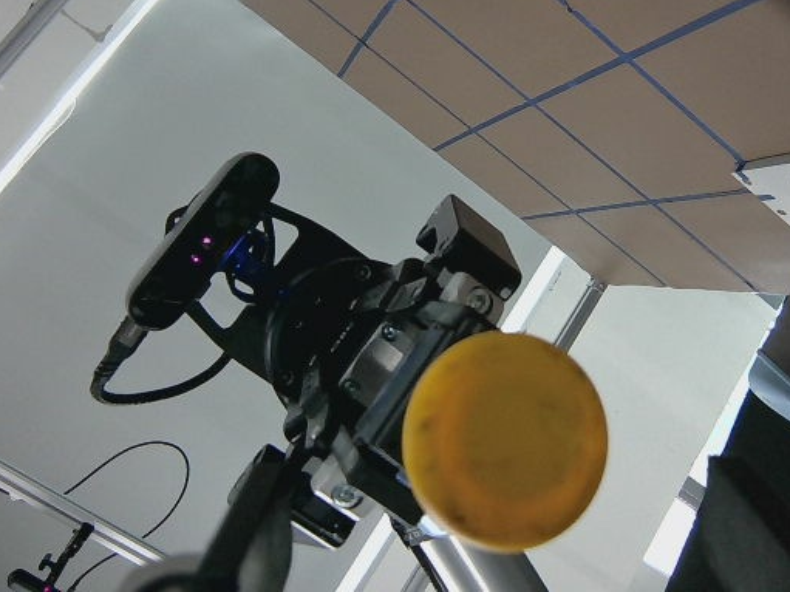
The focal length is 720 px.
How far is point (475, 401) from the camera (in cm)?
14.4
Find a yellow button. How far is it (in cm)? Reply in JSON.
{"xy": [504, 425], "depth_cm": 14.3}
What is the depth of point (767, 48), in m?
0.657
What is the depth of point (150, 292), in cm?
29.0
